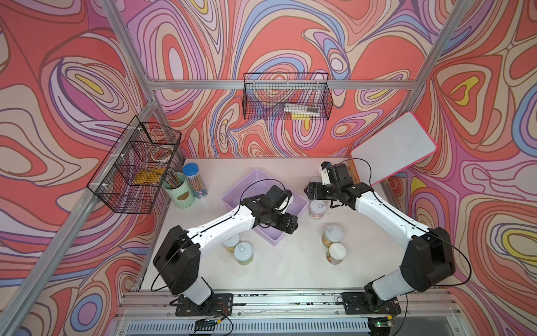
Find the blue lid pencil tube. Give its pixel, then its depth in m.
(191, 170), 0.906 m
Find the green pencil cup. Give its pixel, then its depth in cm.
(176, 186), 93.9 cm
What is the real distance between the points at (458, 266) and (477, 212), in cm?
21.6
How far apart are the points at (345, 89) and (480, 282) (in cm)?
86.8
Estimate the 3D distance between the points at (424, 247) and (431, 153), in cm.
56.7
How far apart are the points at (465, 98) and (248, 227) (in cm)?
85.3
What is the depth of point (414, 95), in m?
0.939
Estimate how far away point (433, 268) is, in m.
0.451
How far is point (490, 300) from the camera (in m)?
0.634
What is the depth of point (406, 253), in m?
0.457
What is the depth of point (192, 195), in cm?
100.9
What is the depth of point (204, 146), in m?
1.204
